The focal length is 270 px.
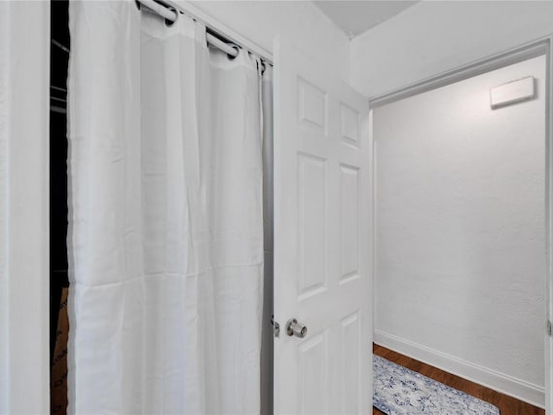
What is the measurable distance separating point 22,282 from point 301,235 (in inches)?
32.6

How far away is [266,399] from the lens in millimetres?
1235

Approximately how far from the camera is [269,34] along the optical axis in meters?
1.19

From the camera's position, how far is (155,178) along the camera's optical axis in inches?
33.5

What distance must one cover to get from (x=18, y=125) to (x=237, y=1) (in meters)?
0.90

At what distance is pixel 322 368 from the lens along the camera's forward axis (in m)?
1.19

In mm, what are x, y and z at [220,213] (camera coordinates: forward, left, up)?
(1035, 217, -25)

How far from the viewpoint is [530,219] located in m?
1.89

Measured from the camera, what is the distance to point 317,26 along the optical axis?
4.76 feet

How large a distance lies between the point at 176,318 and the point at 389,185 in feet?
7.83

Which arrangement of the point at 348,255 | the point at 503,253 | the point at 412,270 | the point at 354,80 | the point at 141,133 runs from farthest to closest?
the point at 412,270, the point at 503,253, the point at 354,80, the point at 348,255, the point at 141,133

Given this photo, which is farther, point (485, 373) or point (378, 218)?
point (378, 218)

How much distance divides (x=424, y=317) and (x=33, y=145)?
285 centimetres

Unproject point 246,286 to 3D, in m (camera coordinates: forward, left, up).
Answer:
(1.05, 0.12, -0.31)

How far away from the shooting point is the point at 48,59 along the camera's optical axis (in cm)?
66

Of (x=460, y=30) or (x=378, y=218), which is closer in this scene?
(x=460, y=30)

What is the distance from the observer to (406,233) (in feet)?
8.31

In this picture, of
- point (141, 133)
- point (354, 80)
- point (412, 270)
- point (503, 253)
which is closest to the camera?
point (141, 133)

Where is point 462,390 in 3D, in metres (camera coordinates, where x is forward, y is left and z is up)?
(2.03, -1.43, -1.40)

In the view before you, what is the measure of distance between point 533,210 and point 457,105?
3.29ft

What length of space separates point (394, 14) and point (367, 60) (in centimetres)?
25

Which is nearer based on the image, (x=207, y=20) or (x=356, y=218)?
(x=207, y=20)

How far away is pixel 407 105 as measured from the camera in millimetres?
2541
